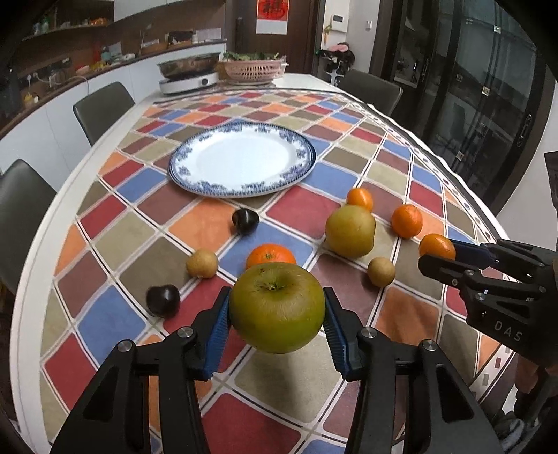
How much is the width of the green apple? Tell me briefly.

Probably around 4.5 centimetres.

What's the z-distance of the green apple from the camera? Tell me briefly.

Roughly 8.8 centimetres from the viewpoint.

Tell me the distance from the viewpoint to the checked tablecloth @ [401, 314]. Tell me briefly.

16.5 centimetres from the camera.

